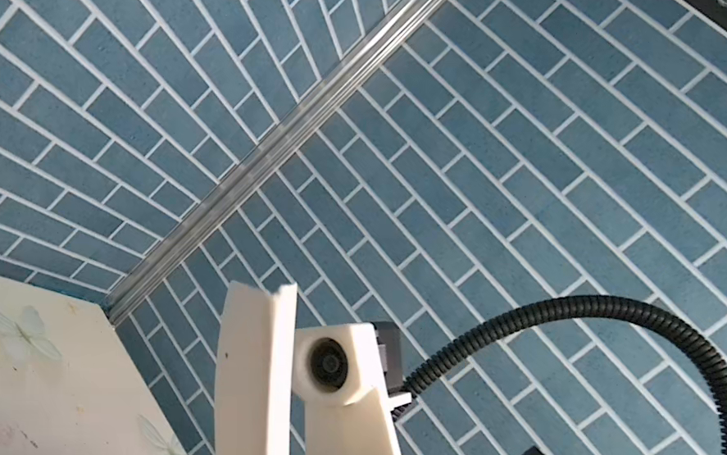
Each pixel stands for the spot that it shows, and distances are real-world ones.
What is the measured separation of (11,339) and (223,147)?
0.381 metres

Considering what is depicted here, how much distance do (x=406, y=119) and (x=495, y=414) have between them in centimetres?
40.0

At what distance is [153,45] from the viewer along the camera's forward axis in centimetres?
59.8

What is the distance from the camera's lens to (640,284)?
735 millimetres

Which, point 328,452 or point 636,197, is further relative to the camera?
point 636,197

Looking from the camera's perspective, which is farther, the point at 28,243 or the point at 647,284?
the point at 647,284

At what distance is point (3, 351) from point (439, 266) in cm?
55.0

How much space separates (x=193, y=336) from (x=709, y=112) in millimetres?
718

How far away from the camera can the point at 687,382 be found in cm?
69.8

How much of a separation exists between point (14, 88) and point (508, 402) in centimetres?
65.4

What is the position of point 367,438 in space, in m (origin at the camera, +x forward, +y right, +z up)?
(0.220, 0.001, -0.081)

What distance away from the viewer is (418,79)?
0.861 m

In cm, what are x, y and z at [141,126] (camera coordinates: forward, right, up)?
(65.4, -27.2, 11.2)

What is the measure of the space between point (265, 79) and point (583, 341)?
51.0 centimetres

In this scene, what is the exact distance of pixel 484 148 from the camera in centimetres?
81.6

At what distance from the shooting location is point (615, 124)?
79.4cm

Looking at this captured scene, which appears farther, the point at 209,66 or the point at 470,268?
the point at 470,268

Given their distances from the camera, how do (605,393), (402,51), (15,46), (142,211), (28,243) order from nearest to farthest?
(15,46), (28,243), (605,393), (142,211), (402,51)

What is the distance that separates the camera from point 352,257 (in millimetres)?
806

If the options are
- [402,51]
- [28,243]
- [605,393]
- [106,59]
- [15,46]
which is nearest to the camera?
[15,46]

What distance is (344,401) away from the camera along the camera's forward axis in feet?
0.734

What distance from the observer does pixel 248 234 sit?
33.28 inches

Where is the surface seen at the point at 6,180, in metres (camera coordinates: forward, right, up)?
(0.561, -0.395, 0.051)
